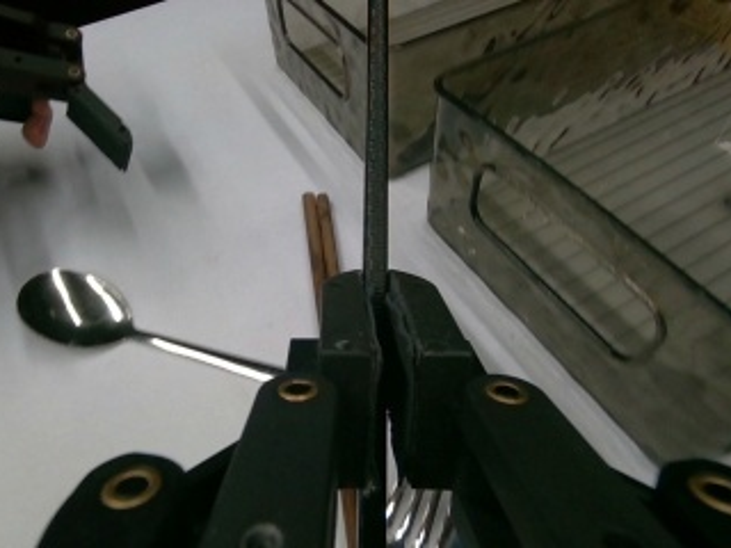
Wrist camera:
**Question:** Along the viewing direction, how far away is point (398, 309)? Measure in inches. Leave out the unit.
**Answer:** 3.6

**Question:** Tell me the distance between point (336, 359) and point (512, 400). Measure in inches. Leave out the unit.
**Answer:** 1.0

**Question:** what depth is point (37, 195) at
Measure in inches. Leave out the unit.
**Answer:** 10.9

